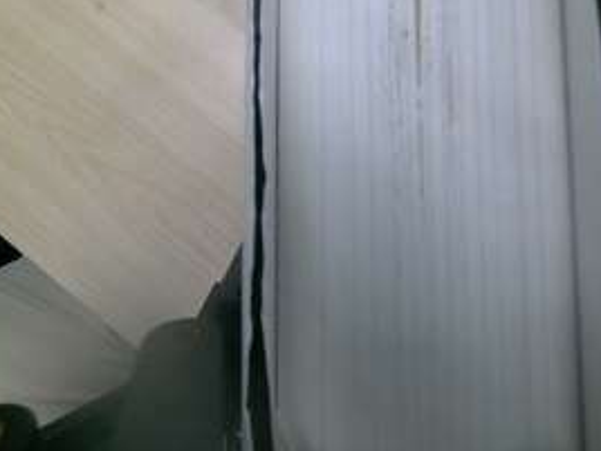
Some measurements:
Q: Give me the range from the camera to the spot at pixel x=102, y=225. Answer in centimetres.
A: 31.1cm.
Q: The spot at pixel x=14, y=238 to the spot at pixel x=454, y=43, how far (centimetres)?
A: 32.5cm.
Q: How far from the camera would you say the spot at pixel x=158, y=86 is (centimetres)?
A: 30.8cm.
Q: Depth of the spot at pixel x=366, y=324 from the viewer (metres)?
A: 0.064m.
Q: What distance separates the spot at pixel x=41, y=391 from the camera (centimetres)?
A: 37.6cm.
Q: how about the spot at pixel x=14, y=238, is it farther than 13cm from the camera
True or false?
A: True.
